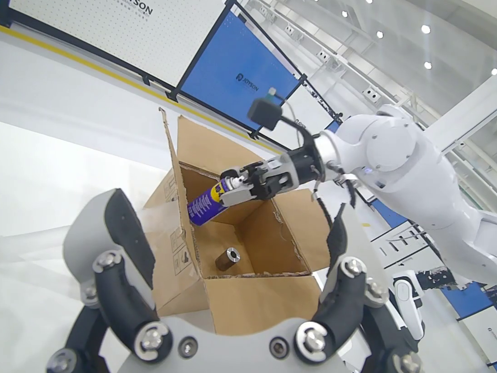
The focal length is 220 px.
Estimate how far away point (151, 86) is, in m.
2.321
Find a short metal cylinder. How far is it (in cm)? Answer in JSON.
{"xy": [230, 257], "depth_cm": 50.9}
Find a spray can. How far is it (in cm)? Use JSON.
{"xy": [203, 208], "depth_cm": 38.8}
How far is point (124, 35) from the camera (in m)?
1.857
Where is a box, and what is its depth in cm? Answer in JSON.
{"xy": [278, 237], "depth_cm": 56.2}
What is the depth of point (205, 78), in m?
2.460
